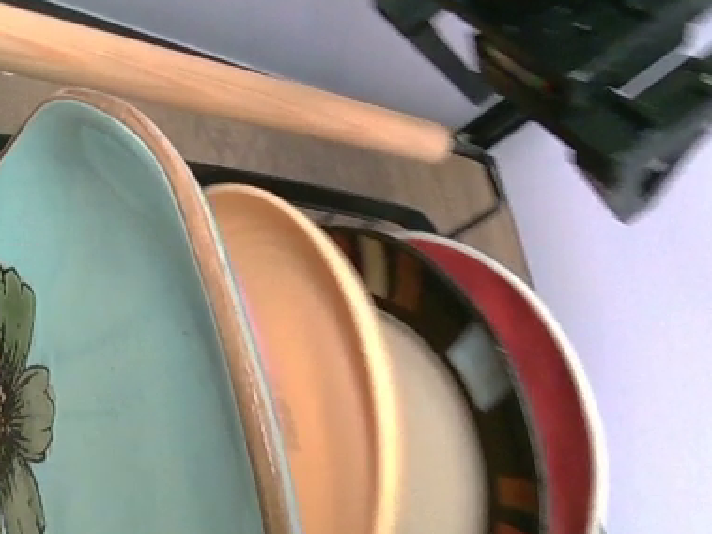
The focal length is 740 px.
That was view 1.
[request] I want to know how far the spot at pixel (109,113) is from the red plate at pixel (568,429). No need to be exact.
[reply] 223 mm
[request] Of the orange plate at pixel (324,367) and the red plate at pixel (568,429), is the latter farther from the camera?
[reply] Yep
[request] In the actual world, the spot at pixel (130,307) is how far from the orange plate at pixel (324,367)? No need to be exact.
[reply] 108 mm
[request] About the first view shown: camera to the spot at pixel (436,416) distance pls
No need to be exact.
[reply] 277 mm
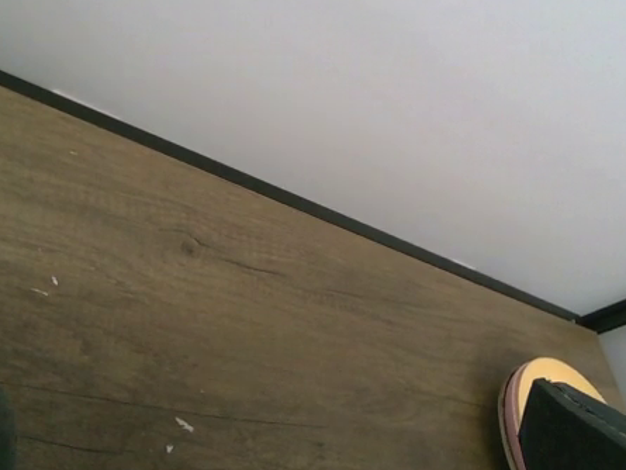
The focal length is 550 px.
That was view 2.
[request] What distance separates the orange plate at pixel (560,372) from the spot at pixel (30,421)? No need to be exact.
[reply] 575 mm
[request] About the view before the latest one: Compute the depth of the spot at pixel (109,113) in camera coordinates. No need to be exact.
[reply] 125 mm
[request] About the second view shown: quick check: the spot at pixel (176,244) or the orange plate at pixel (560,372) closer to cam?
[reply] The spot at pixel (176,244)
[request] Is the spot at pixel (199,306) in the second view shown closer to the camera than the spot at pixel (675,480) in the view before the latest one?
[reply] Yep
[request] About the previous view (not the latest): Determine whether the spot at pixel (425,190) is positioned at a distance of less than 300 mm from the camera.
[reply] Nope
